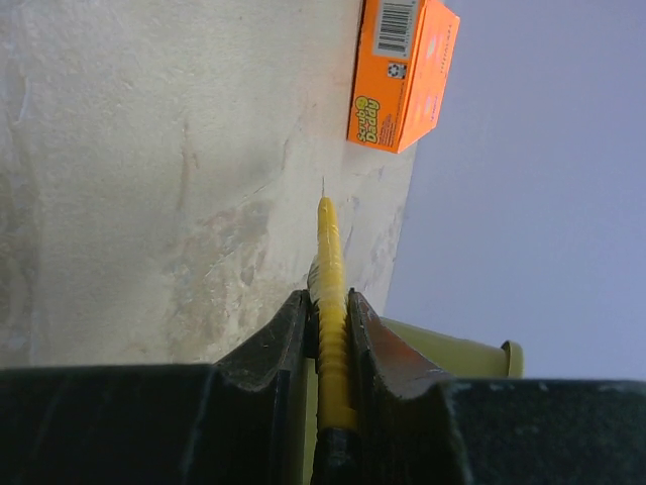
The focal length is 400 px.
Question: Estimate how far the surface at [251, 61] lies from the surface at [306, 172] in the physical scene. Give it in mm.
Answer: 92 millimeters

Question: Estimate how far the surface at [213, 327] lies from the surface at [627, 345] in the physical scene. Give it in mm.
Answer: 620 millimeters

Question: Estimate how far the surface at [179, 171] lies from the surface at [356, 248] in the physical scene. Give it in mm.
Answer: 288 millimeters

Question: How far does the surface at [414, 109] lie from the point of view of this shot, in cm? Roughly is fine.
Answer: 29 centimeters

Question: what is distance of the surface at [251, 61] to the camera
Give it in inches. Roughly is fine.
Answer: 7 inches

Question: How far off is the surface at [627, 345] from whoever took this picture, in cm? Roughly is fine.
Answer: 57 centimeters

